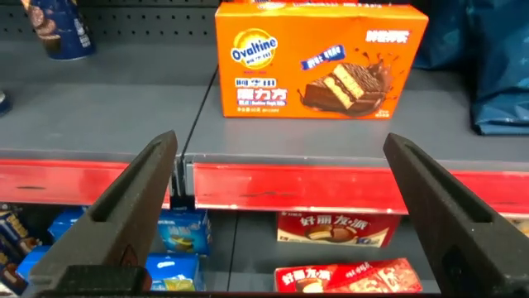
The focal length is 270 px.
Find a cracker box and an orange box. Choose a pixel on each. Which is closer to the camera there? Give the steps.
Cracker box: at (362, 230), depth: about 59.8 cm
Orange box: at (316, 57), depth: about 24.9 cm
Comparison: 24.9 < 59.8
Closer to the camera: orange box
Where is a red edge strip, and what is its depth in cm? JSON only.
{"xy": [67, 182], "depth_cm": 24.6}
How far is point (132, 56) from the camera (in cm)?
42.6
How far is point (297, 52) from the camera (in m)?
0.245
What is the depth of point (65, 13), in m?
0.380
